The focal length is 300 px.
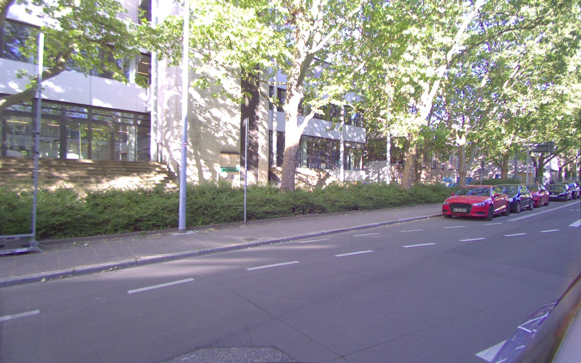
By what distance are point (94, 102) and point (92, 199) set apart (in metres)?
12.4

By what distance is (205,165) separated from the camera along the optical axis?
56.1ft

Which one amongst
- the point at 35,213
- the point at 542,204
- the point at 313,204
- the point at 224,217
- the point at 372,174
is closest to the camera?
the point at 35,213

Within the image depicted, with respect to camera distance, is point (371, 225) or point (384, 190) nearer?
point (371, 225)

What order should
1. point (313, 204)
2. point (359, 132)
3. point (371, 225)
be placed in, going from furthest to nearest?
point (359, 132) → point (313, 204) → point (371, 225)

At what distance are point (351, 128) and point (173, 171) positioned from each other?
21815mm

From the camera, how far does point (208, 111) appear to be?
676 inches

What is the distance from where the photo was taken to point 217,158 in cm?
1758

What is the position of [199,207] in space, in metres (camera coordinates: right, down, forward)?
(-2.65, 0.86, 9.12)

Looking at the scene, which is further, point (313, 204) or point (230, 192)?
point (313, 204)

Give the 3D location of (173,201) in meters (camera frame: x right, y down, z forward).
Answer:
(-3.27, 0.64, 8.68)

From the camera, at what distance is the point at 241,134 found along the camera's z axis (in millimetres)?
18632

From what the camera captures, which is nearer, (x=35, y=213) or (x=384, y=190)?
(x=35, y=213)

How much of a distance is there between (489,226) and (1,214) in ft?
43.3

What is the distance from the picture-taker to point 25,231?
6.18 m

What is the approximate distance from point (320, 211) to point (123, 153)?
17398 mm

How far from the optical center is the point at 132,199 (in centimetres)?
850

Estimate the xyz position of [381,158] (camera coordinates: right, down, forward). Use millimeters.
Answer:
(13616, -2701, 43298)

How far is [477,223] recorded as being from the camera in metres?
10.8

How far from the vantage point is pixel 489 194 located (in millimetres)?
12484

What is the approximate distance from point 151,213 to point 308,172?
15375mm

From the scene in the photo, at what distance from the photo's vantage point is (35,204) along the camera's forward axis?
668cm

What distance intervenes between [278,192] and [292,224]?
6.01 ft
